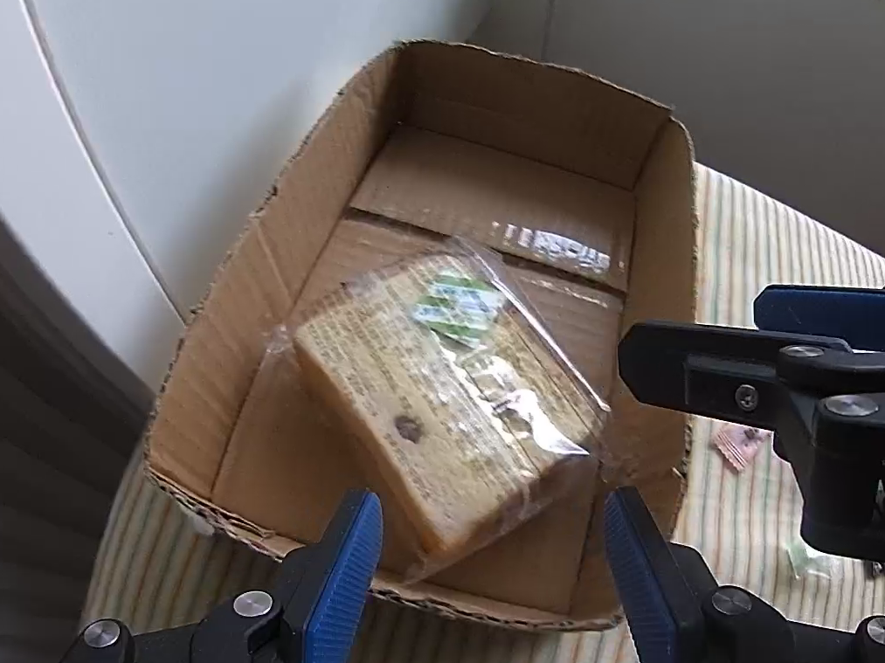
the bread loaf at (469, 416) width	3 in
larger camera distance the bread loaf at (469, 416) or the brown cardboard box at (556, 168)	The brown cardboard box
the brown cardboard box at (556, 168) to the bread loaf at (469, 416) straight line	7 in
